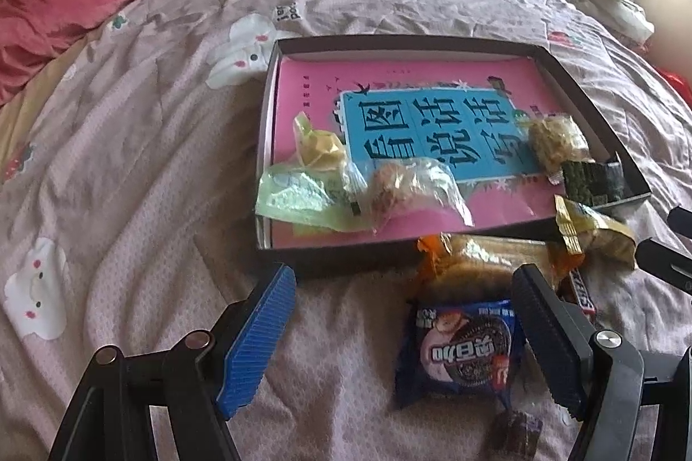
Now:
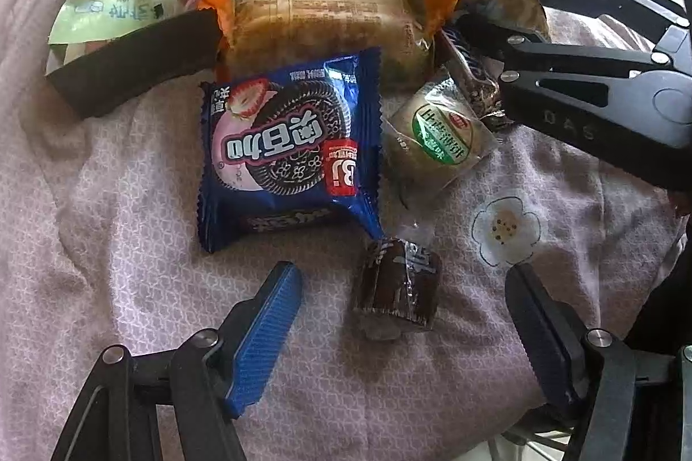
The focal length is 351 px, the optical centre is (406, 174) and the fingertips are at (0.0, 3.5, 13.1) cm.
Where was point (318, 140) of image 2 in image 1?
[491, 355]
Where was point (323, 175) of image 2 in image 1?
[491, 376]
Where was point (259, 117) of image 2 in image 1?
[455, 335]
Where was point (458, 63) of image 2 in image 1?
[573, 296]
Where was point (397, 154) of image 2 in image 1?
[528, 361]
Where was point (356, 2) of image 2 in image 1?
[522, 258]
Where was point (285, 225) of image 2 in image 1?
[454, 397]
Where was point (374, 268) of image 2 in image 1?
[507, 428]
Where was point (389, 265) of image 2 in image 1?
[517, 428]
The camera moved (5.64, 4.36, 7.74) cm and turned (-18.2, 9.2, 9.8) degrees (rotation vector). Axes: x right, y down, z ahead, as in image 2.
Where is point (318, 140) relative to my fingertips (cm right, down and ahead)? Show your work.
Same point in image 1: (491, 355)
Lens distortion: too large to triangulate
Estimated depth ≈ 11.4 cm
Right of the camera = (x - centre x) * depth / focal length = (318 - 406) * 11.4 / 351 = -2.9 cm
Down from the camera = (y - centre y) * depth / focal length = (140 - 174) * 11.4 / 351 = -1.1 cm
Offset = (right, down, depth) - fingertips = (-2.9, -1.1, 11.4) - (0.0, 3.5, 13.1) = (-2.9, -4.6, -1.7) cm
Would closing now pinch that exact spot? no
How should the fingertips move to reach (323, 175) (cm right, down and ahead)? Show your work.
Same point in image 1: (491, 376)
Lens distortion: too large to triangulate
Estimated depth ≈ 11.2 cm
Right of the camera = (x - centre x) * depth / focal length = (323 - 406) * 11.2 / 351 = -2.6 cm
Down from the camera = (y - centre y) * depth / focal length = (175 - 174) * 11.2 / 351 = 0.0 cm
Offset = (right, down, depth) - fingertips = (-2.6, 0.0, 11.2) - (0.0, 3.5, 13.1) = (-2.6, -3.5, -1.9) cm
Would closing now pinch that exact spot? no
